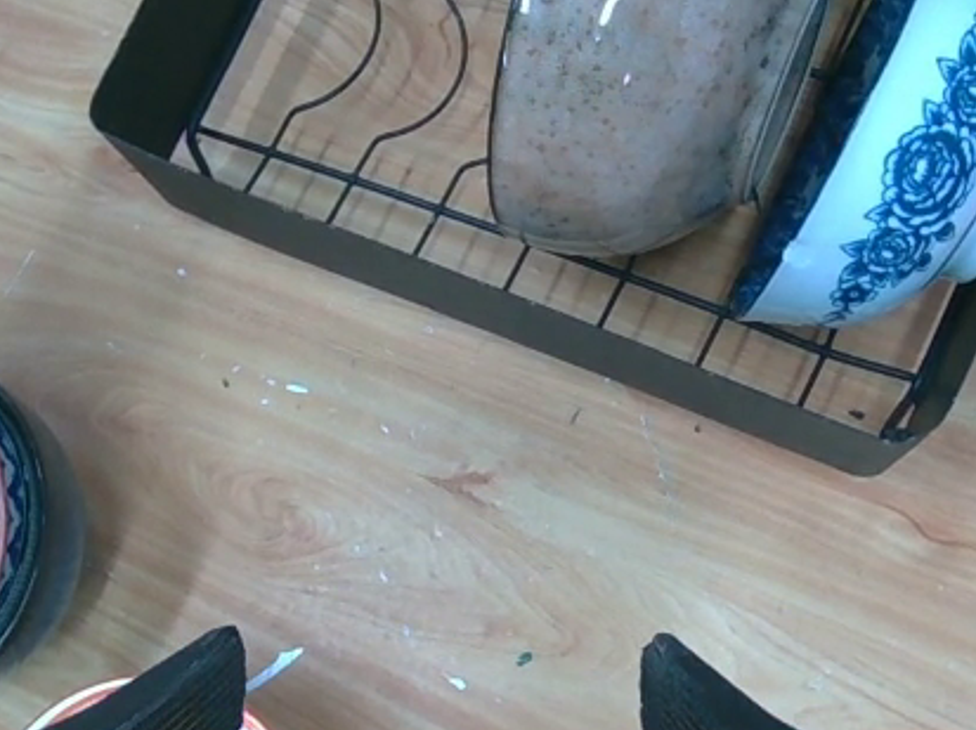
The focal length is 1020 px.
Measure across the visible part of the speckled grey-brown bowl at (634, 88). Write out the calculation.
True span ≈ 8.2 cm
Edge pixels: (492, 107), (792, 107)
Span in the image = 792 - 492 = 300 px
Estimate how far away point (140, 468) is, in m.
0.390
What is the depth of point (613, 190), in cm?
27.2
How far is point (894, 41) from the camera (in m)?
0.240
